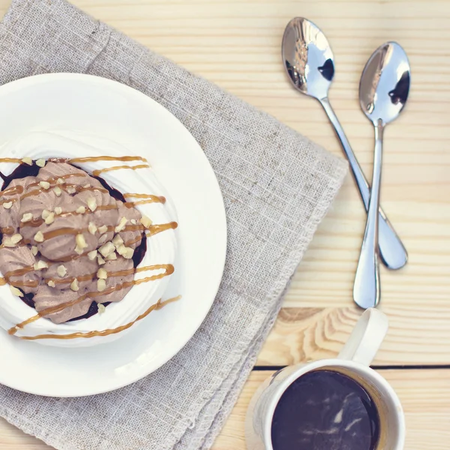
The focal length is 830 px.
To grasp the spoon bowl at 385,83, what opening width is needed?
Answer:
Approximately 1.1 in.
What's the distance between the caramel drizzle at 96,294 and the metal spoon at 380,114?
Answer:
roughly 7.8 in
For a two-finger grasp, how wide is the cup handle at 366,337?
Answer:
Close to 0.6 in.
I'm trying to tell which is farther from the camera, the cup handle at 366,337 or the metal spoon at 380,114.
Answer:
I'd go with the metal spoon.
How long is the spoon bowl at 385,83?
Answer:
Approximately 1.9 in.
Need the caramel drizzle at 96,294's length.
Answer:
around 3.6 in
